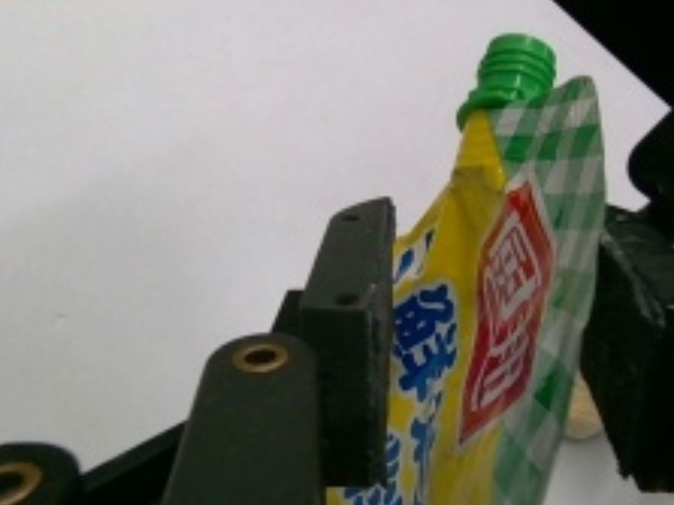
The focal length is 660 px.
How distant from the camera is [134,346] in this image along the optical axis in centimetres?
26.9

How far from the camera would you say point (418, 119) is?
1.365 feet

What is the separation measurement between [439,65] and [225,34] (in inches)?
6.01

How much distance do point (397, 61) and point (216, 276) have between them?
8.63 inches

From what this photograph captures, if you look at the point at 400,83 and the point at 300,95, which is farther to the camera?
the point at 400,83

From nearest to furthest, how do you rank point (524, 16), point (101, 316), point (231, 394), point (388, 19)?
point (231, 394) → point (101, 316) → point (388, 19) → point (524, 16)

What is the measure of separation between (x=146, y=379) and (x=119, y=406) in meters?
0.014

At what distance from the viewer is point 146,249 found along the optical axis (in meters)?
0.296

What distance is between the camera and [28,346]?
0.838ft

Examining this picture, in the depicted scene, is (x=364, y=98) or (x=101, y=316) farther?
(x=364, y=98)

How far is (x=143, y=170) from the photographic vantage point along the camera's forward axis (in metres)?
0.318

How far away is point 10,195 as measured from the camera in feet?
0.942

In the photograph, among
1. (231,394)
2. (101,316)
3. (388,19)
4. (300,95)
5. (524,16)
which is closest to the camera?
(231,394)

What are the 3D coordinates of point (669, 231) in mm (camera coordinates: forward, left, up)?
(305, -163, 10)

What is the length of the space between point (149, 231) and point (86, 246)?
0.027 m

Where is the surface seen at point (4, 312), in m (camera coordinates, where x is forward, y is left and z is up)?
(0.260, 0.122, -0.022)

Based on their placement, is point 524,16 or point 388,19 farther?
point 524,16

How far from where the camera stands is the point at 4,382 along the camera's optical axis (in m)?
0.246

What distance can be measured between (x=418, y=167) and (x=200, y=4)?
161 mm

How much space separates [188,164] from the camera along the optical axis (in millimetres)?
330

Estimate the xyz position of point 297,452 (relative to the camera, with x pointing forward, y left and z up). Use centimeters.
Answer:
(6.1, 0.3, -1.8)

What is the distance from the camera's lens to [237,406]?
0.068 m

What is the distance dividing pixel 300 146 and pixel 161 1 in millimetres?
119
